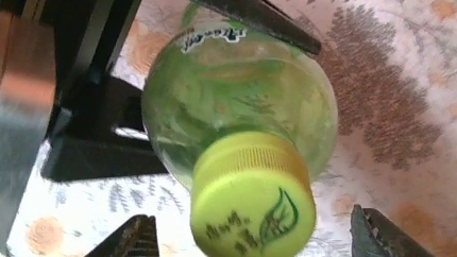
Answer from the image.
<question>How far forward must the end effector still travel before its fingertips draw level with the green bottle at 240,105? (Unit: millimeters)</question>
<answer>Around 27 millimeters</answer>
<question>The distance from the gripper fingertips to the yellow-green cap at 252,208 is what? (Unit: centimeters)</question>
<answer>Around 1.5 centimeters</answer>
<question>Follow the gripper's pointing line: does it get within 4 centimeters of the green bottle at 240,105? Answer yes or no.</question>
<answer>Yes</answer>
